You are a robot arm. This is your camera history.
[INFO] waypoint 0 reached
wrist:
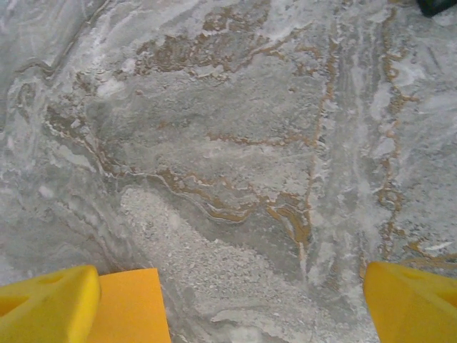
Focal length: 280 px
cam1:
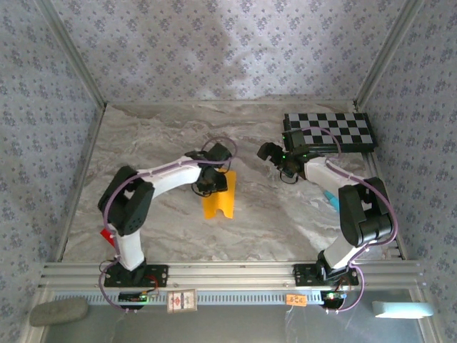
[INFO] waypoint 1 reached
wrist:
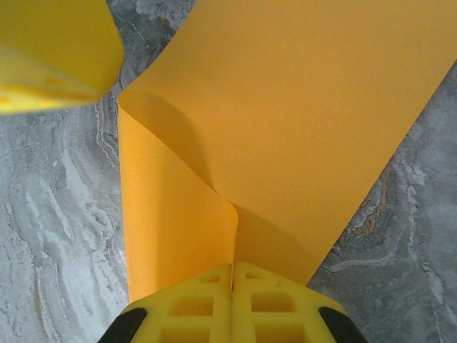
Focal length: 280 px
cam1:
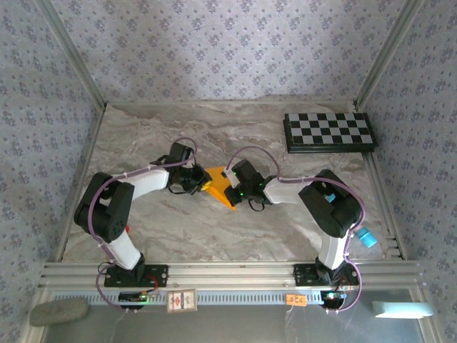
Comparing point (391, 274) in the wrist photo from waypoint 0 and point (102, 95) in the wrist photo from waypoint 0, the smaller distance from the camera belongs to point (391, 274) in the wrist photo from waypoint 0.
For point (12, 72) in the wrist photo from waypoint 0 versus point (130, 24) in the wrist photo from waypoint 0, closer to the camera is point (130, 24) in the wrist photo from waypoint 0.
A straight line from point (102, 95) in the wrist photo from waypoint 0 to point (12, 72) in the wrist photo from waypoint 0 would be 20 cm long.
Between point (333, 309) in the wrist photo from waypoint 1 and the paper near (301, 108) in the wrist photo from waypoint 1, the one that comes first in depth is point (333, 309) in the wrist photo from waypoint 1.
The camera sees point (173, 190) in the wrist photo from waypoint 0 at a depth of 21 cm.
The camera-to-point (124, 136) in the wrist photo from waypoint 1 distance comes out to 12 cm.
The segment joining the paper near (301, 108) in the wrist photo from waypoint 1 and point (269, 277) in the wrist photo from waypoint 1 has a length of 6 cm.
